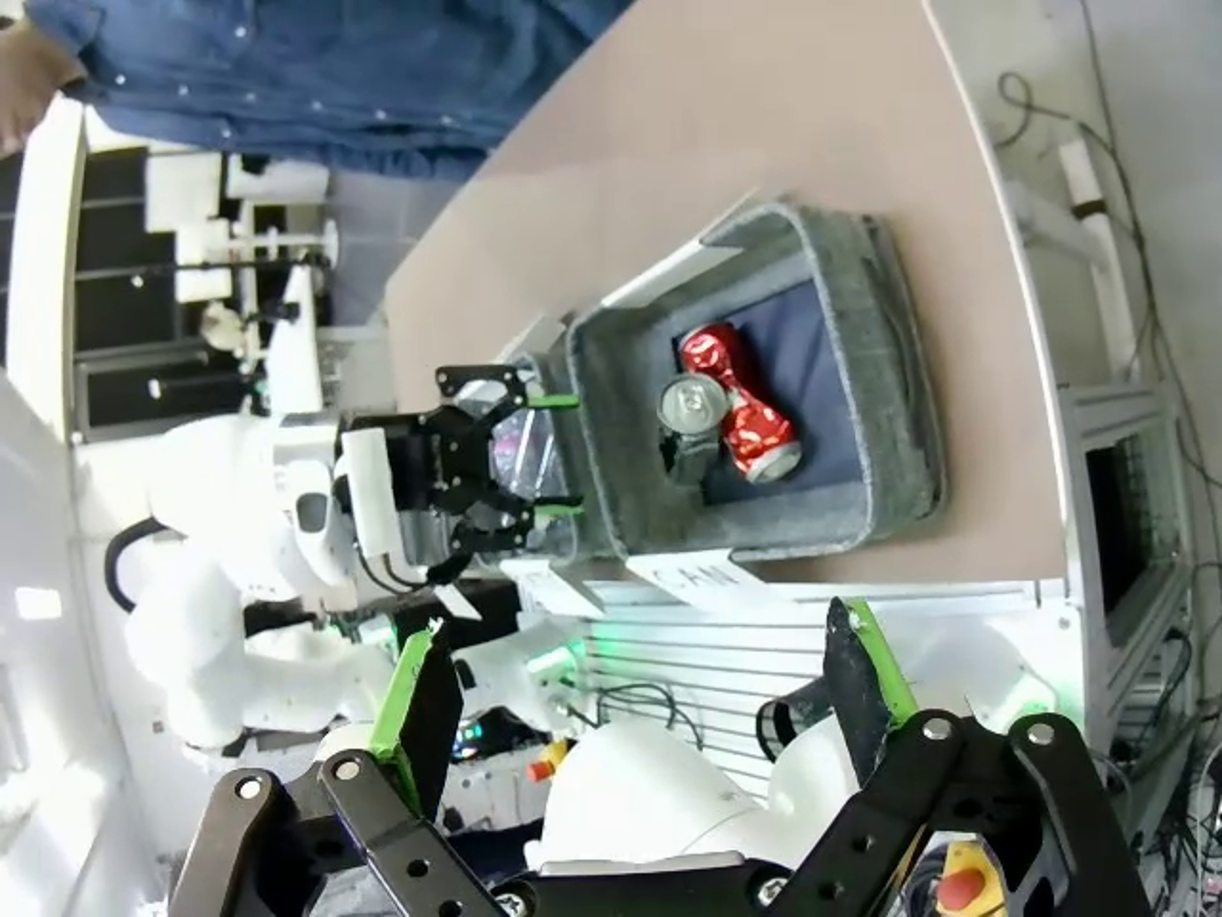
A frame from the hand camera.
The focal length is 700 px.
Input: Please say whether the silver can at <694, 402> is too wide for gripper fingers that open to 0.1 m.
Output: no
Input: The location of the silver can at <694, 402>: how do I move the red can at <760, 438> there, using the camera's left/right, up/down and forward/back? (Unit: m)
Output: left: 0.052 m, up: 0.028 m, forward: 0.005 m
